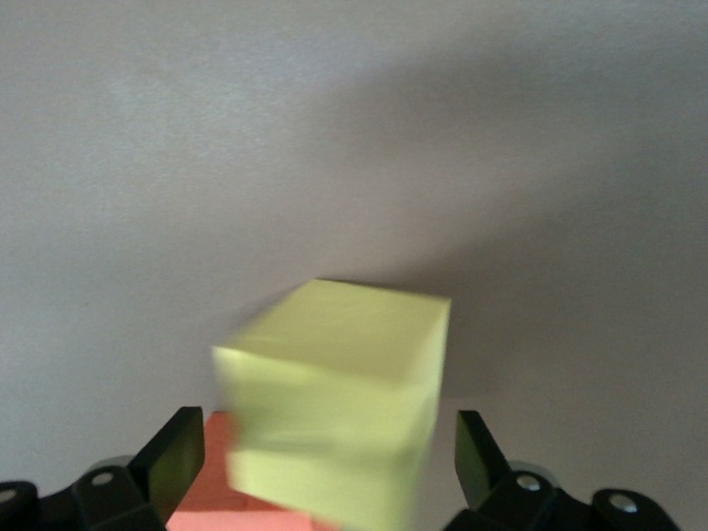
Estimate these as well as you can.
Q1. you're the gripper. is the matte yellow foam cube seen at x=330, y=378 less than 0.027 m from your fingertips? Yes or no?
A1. No

